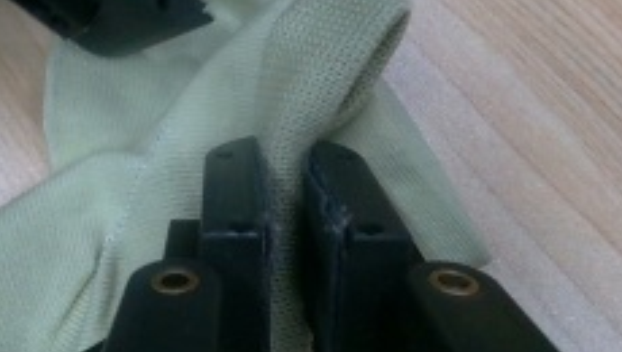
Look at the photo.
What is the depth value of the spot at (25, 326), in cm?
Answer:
8.7 centimeters
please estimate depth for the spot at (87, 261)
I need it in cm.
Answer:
8.9 centimeters
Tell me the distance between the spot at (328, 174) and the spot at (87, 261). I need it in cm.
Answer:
4.0 centimeters
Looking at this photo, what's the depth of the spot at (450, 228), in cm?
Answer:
10.5 centimeters
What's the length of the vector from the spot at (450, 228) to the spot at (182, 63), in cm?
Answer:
5.4 centimeters
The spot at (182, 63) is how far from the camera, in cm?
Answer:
10.2 centimeters
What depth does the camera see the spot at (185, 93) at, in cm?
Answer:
9.6 centimeters
